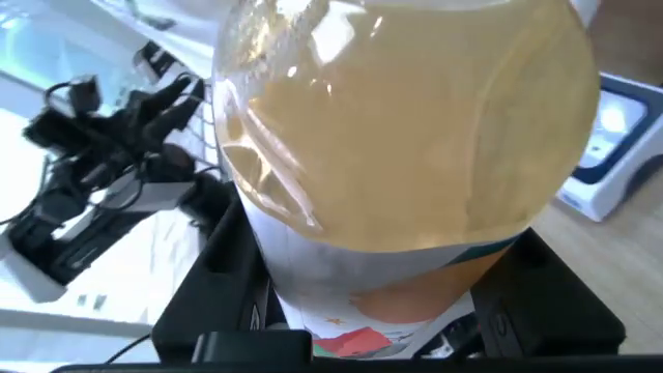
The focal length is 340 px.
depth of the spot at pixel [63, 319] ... 1523 mm
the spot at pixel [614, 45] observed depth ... 386 mm
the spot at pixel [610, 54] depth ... 384 mm
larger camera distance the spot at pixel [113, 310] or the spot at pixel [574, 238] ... the spot at pixel [113, 310]
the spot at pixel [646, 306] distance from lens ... 281 mm
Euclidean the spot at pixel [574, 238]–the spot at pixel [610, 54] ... 220 mm
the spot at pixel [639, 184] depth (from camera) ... 302 mm
